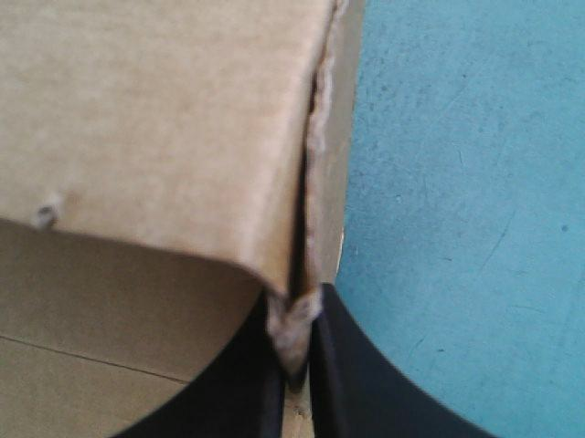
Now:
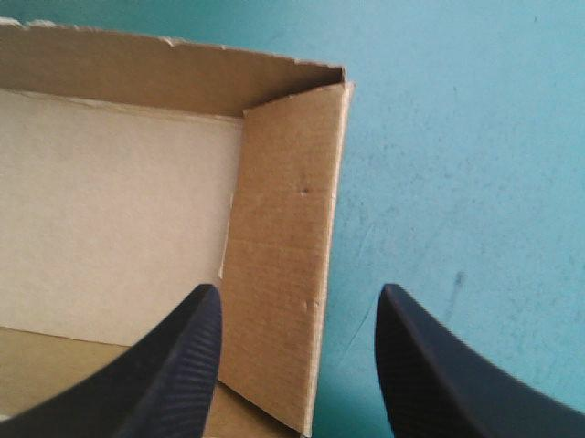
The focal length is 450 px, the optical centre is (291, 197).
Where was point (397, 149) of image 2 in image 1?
[540, 49]
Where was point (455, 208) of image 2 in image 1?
out of view
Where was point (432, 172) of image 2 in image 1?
[582, 77]
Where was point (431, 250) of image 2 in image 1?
[581, 164]
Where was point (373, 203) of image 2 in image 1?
[512, 110]
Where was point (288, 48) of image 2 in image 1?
out of view
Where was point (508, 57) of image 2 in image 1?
out of view
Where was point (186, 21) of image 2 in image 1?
out of view
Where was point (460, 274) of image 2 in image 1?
out of view
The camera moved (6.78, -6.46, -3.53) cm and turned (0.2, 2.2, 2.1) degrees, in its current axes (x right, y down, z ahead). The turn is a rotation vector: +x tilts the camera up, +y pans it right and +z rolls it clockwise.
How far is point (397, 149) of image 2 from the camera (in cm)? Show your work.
In image 1: (540, 49)
Lens distortion: small
Without the rotation = (540, 49) rotated by (-0.2, -2.2, -2.1) degrees = (512, 45)
Disparity in x = 512 − 397 = 115 px
Pixels from centre = 512 − 291 = 221 px
Depth = (focal length × move right − pixels from centre × move ahead) ÷ disparity = (450 × 6.78 − 221 × (-3.53)) ÷ 115 = (3051 − (-780.13)) ÷ 115 = 3831.13 ÷ 115 = 33.3 cm
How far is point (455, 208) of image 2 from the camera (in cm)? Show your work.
In image 1: out of view, so can't triangulate
Estimated depth ≈ 33.1 cm
